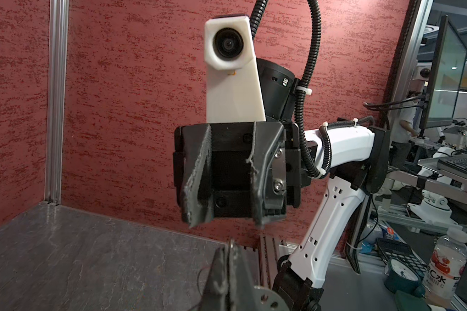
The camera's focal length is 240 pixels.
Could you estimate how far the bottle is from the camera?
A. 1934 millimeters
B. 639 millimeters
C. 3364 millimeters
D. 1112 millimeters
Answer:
B. 639 millimeters
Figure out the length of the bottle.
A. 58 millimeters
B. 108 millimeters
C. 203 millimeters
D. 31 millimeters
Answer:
C. 203 millimeters
